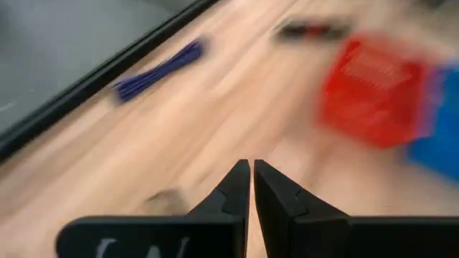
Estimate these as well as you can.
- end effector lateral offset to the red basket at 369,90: Right: 18.6 centimetres
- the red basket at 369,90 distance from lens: 32.8 centimetres
